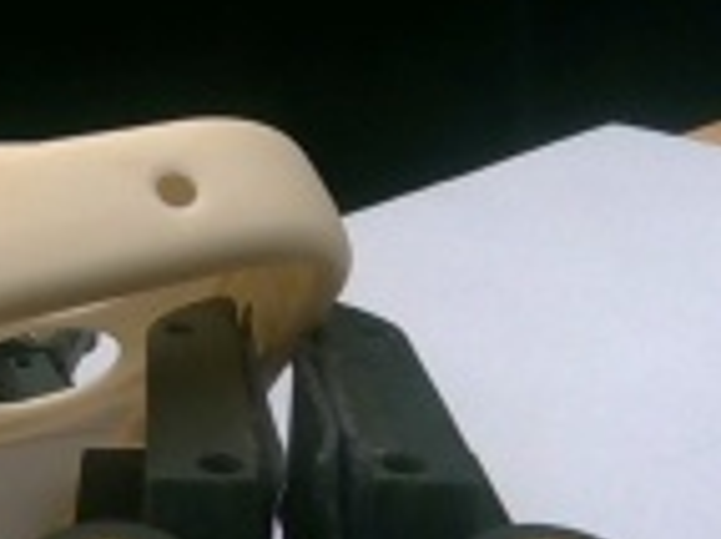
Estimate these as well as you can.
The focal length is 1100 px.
- farther object (the spot at pixel (526, 511) | the spot at pixel (486, 148)): The spot at pixel (486, 148).
- the spot at pixel (526, 511) / the spot at pixel (582, 52) distance: 1.32 m.
- depth reading for the spot at pixel (582, 52): 1.58 m.
